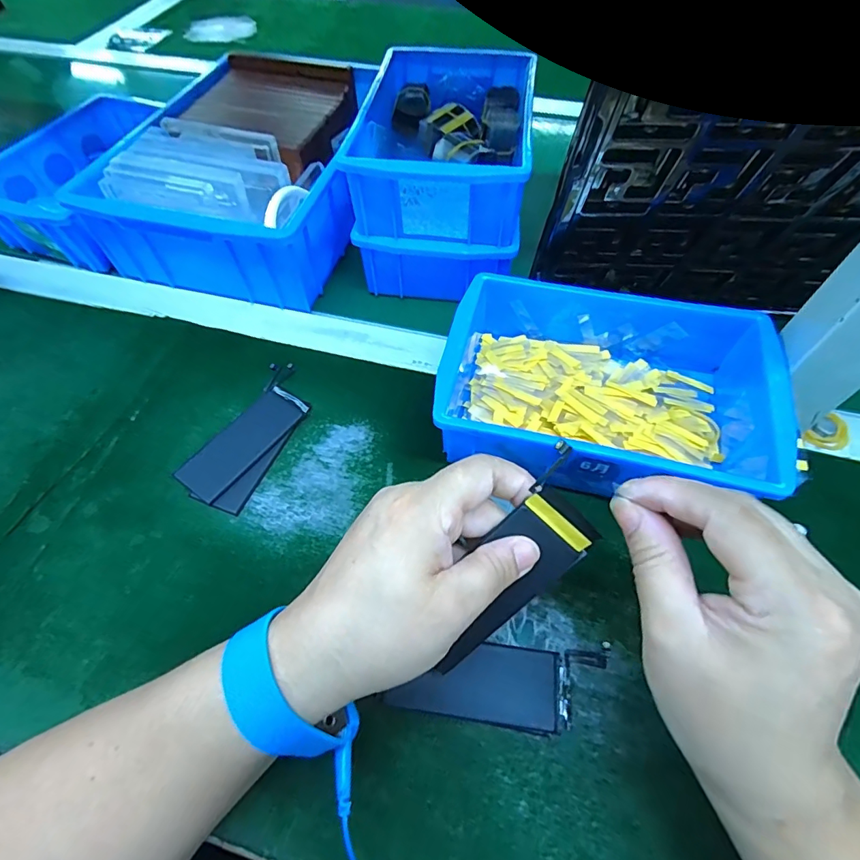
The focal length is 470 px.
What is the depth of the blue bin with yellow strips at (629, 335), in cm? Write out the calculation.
Opposite edges: (436, 372), (796, 423)
Actual size ≈ 24.6 cm
Size in the image = √((796 - 436)² + (423 - 372)²) = 364 px
Distance = focal length · actual size / size in the image = 470 · 24.6 / 364 = 31.8 cm
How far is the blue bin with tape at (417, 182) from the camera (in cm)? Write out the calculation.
Opposite edges: (334, 159), (532, 159)
Actual size ≈ 16.6 cm
Size in the image = 532 - 334 = 198 px
Distance = focal length · actual size / size in the image = 470 · 16.6 / 198 = 39.4 cm
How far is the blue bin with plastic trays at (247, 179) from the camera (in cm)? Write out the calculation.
Opposite edges: (58, 195), (349, 193)
Actual size ≈ 28.4 cm
Size in the image = √((349 - 58)² + (195 - 193)²) = 291 px
Distance = focal length · actual size / size in the image = 470 · 28.4 / 291 = 45.9 cm
